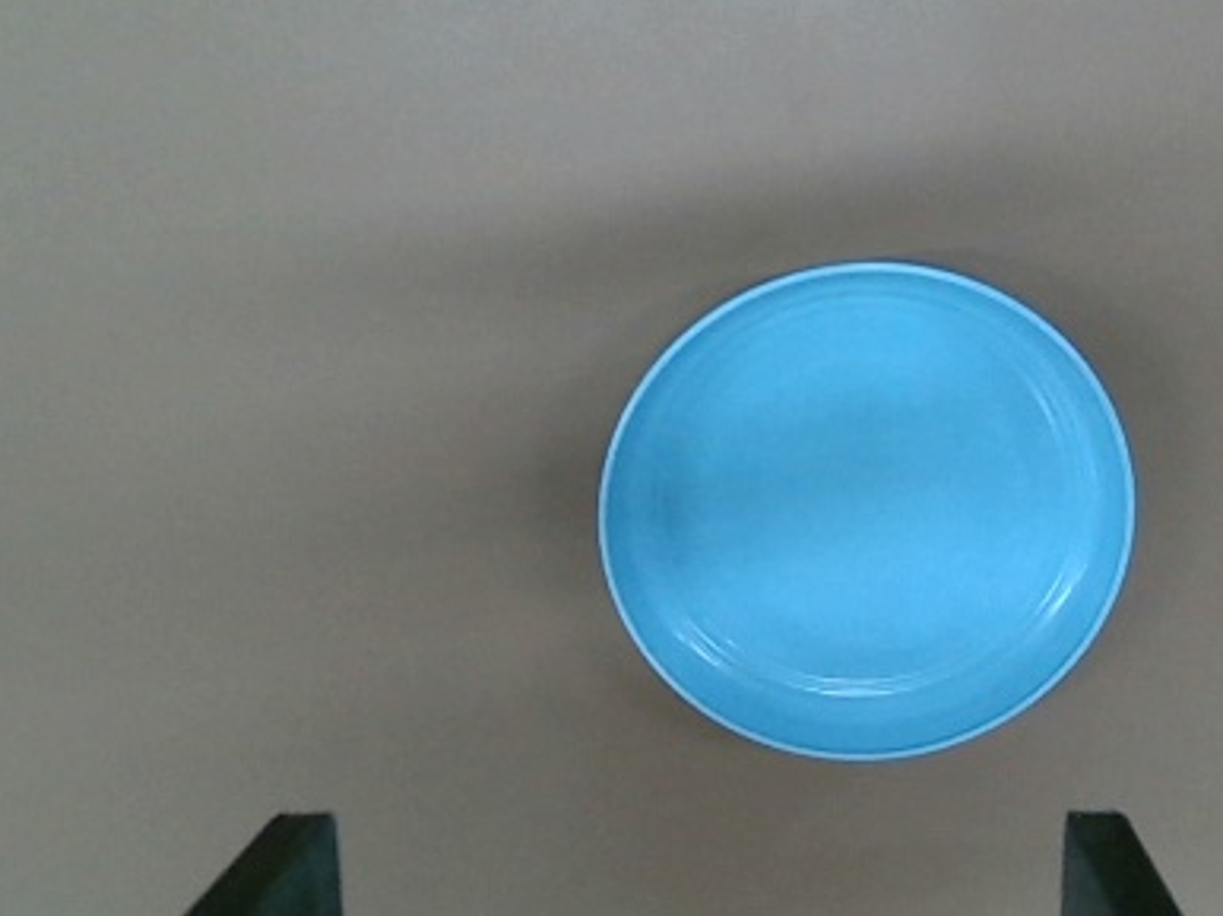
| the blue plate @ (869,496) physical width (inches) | 8 |
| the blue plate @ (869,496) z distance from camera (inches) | 19 |
